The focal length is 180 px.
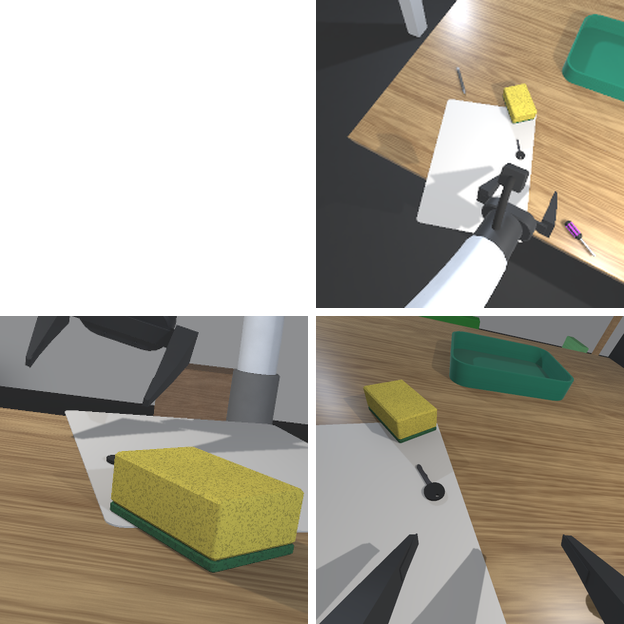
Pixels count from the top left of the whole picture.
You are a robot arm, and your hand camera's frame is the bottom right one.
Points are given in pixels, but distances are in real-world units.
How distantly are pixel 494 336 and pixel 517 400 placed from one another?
513 millimetres

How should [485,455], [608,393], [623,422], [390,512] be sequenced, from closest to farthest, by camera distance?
[390,512] < [485,455] < [623,422] < [608,393]

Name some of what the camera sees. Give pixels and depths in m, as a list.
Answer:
- sponge [401,409]: 0.242 m
- key [431,487]: 0.212 m
- tray [509,361]: 0.557 m

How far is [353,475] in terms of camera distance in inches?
8.19

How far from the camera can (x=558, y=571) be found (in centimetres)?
18.0

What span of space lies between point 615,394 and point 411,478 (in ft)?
2.105

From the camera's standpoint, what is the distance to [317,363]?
1.168 ft

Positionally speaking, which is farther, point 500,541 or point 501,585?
point 500,541

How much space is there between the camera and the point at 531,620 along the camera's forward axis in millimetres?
150

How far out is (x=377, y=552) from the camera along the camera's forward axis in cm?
16.2

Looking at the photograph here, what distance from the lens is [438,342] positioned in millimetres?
570

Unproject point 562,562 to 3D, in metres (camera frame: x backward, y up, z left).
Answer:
(-0.186, -0.096, -0.096)

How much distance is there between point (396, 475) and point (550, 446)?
0.825 ft

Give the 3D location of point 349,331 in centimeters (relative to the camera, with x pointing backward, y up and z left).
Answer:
(-49.6, 37.8, 32.9)

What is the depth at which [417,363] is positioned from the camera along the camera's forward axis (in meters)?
0.437

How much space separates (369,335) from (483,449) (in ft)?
1.650

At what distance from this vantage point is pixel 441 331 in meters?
0.651

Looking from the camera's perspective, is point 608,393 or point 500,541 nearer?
point 500,541
